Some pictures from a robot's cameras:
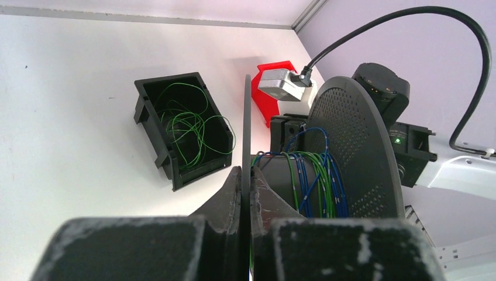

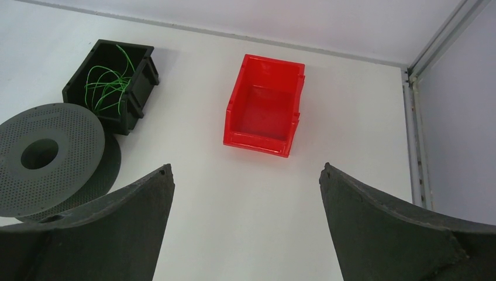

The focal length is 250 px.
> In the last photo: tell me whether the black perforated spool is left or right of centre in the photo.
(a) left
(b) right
a
